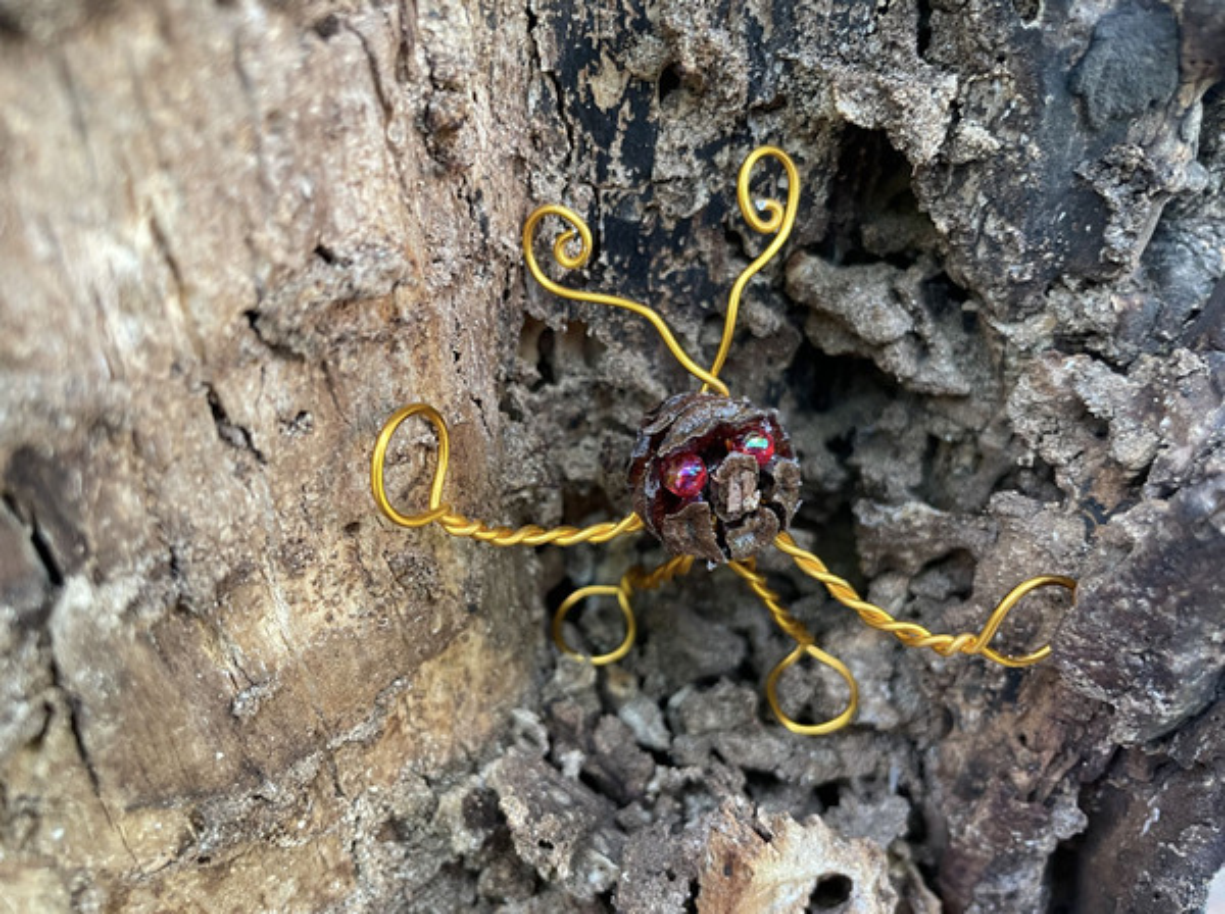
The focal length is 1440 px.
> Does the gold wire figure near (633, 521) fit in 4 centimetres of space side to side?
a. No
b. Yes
a
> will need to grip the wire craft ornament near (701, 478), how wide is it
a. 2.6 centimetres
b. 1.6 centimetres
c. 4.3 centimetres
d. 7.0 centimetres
d
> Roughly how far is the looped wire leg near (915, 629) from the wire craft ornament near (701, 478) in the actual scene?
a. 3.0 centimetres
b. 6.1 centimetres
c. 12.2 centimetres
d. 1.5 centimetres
a
